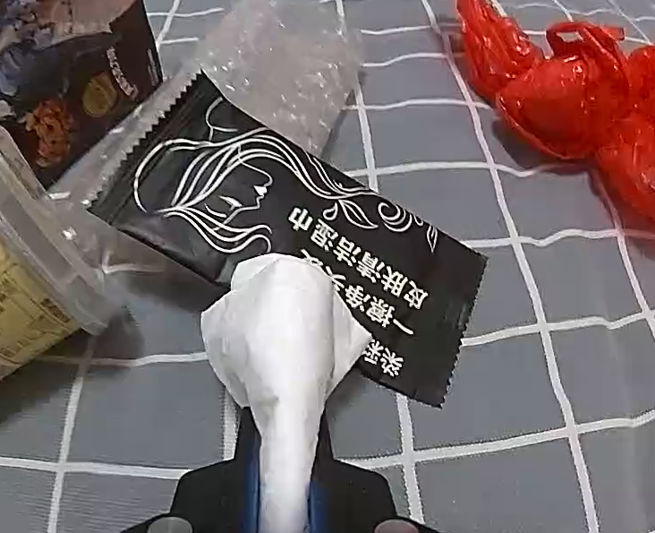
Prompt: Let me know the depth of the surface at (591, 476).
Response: about 14 centimetres

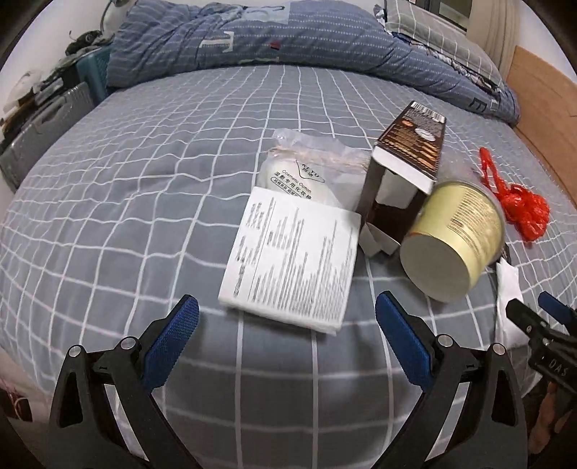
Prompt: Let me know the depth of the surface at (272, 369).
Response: about 12 centimetres

